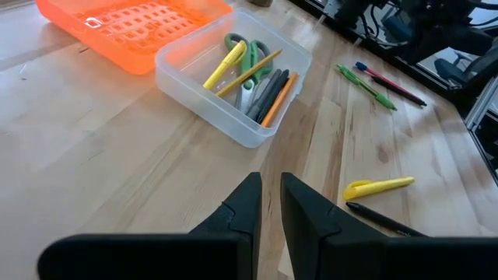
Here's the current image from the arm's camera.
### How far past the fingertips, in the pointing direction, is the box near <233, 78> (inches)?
The fingertips would draw even with the box near <233, 78> after a forward move of 8.8 inches.

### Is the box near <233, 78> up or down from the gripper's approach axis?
In the gripper's own frame, the vertical direction toward the box near <233, 78> is up.

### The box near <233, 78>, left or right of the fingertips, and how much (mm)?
The lateral shift required before the jaws line up with the box near <233, 78> is 33 millimeters to the left.

